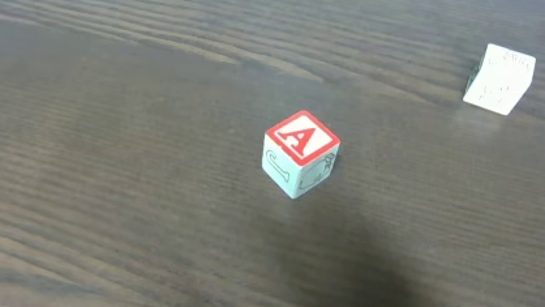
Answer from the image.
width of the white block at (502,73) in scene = 0.032 meters
